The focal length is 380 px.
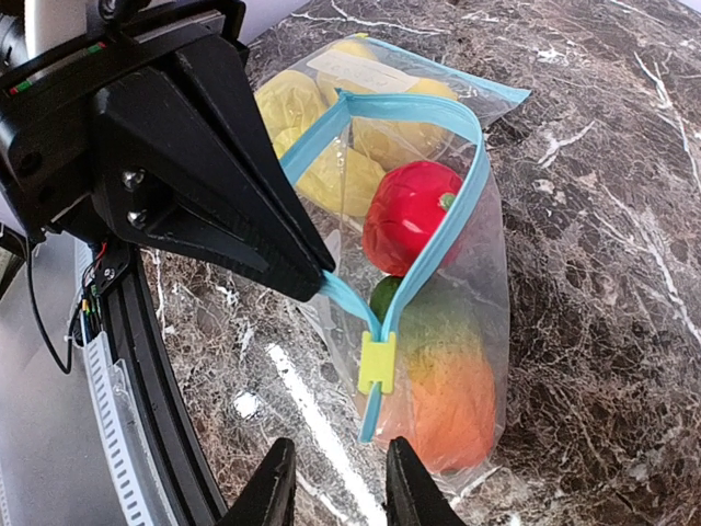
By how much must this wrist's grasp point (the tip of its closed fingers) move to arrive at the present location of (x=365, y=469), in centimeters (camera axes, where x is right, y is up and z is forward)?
(1.5, -7.8, 11.9)

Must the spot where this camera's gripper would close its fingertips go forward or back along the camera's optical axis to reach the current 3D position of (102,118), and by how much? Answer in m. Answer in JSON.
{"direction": "back", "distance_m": 0.021}

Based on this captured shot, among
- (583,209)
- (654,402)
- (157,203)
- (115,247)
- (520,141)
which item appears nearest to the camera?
(157,203)

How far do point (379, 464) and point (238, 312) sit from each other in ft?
0.536

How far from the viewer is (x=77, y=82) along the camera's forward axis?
69mm

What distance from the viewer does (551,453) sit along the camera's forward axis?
174 mm

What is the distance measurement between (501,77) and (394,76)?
0.116m

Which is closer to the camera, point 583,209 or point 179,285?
point 583,209

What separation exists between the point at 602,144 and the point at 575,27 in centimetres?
16.9

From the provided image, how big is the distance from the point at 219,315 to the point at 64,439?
10.98 inches

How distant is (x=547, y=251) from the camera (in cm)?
22.3

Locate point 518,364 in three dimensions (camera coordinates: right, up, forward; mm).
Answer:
(108, -61, 204)

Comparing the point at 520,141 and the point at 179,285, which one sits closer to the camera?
the point at 520,141

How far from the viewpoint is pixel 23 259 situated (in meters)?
0.557

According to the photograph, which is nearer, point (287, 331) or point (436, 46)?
point (287, 331)

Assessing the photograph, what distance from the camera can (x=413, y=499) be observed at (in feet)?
0.208

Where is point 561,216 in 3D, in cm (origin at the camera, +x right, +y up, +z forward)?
(15.2, 3.3, 22.7)

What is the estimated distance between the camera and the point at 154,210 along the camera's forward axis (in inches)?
4.49

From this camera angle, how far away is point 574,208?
0.225 meters

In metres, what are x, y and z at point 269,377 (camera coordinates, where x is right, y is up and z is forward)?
(-0.052, -0.083, 0.264)

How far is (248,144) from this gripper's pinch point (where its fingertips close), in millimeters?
87

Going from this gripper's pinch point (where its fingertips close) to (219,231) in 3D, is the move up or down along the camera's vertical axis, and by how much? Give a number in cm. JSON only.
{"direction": "up", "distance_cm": 6.2}

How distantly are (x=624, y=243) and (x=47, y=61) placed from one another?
300 millimetres

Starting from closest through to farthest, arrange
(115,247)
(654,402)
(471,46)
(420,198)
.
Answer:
(420,198), (654,402), (471,46), (115,247)

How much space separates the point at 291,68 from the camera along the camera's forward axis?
1.008 ft

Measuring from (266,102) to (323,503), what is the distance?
0.312 m

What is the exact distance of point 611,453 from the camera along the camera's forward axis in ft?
0.519
